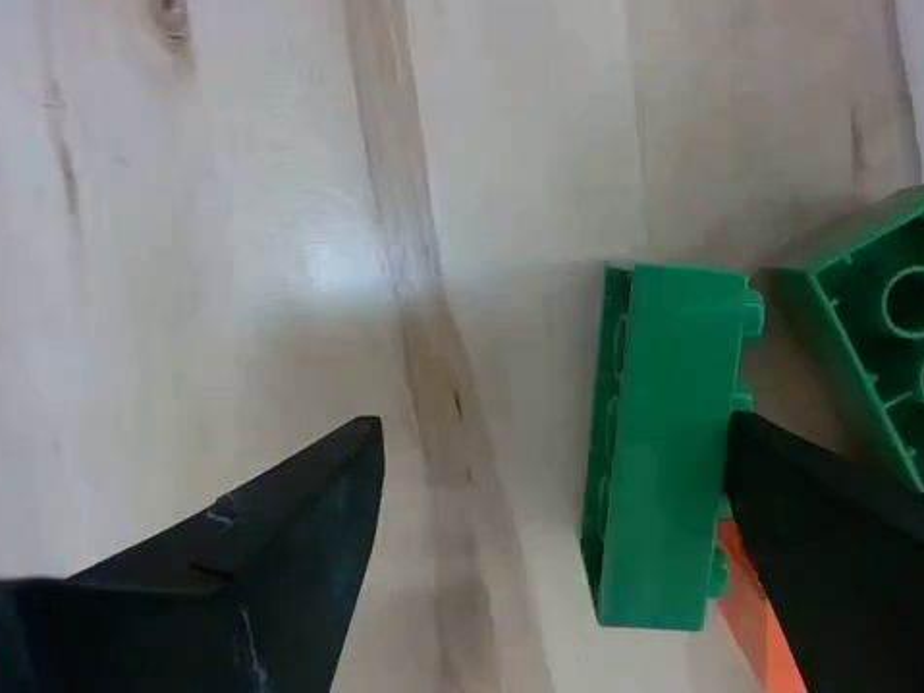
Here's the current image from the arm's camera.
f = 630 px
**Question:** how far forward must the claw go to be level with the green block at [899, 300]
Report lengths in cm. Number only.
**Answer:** 1.6

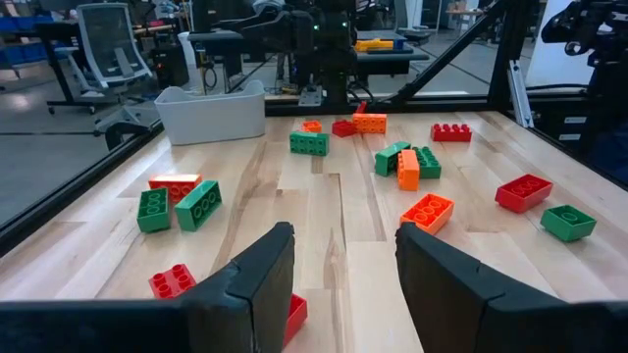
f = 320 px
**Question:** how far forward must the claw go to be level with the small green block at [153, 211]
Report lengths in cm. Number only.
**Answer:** 22.9

